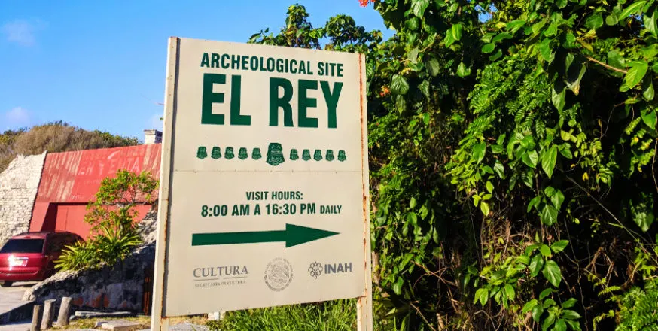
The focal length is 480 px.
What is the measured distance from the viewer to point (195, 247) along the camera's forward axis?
3.00m

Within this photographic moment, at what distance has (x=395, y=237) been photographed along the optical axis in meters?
4.80

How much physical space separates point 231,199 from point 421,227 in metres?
1.86

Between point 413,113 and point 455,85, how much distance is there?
2.77 ft

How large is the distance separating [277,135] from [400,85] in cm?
123

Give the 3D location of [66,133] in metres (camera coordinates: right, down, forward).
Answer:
(-17.08, -2.08, 31.55)

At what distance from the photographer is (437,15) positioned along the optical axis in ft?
12.2

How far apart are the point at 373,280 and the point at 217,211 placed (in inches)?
114

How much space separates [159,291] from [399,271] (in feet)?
7.48

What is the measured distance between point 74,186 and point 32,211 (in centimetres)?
306

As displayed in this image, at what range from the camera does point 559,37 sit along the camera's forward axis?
2898 mm

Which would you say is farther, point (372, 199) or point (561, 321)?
point (372, 199)

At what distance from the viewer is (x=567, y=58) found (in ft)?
9.32

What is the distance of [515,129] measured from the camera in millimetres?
3324

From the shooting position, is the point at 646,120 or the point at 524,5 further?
the point at 524,5

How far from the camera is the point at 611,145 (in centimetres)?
326

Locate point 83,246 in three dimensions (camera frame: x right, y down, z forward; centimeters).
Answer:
(-701, 232, 1387)

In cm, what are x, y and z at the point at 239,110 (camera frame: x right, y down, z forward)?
(-60, -37, 322)

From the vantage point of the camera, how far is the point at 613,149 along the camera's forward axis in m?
3.15

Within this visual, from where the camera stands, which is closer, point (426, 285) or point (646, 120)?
point (646, 120)

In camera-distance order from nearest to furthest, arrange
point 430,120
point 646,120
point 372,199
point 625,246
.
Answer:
point 646,120
point 625,246
point 430,120
point 372,199

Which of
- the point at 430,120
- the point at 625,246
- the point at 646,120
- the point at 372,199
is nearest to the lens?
the point at 646,120

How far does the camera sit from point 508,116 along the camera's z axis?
3.48 meters
